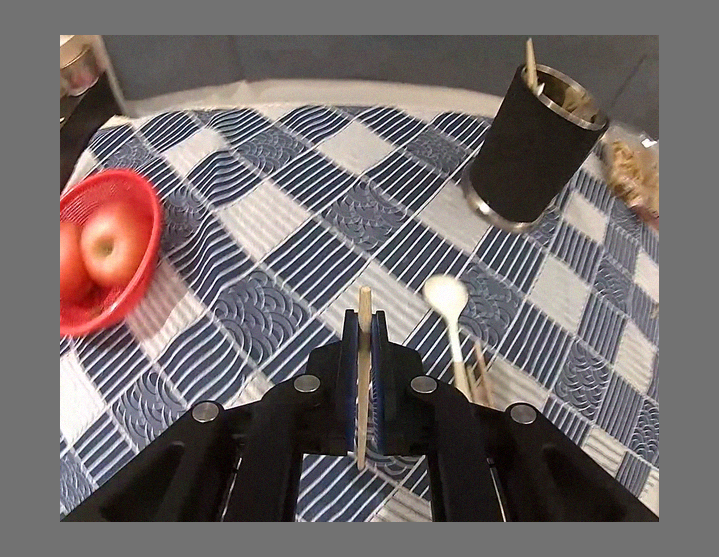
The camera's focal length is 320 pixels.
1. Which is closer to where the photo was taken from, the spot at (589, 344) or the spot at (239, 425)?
The spot at (239, 425) is in front.
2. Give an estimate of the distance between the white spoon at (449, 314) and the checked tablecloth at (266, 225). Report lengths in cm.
I get 19.7 cm.
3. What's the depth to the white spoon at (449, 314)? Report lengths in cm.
Depth: 28.4 cm.
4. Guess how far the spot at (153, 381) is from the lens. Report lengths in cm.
It's 23.6 cm away.
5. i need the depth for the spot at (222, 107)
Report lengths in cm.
It's 39.2 cm away.
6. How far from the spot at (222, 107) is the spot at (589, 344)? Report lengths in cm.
About 56.8 cm, straight-line.
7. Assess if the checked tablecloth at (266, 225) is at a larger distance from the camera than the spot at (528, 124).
Yes.
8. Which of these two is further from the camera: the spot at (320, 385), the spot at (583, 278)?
Farther: the spot at (583, 278)
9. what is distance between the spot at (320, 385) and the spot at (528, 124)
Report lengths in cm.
They're about 27.7 cm apart.
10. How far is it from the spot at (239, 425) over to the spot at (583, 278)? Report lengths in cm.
Close to 39.4 cm.
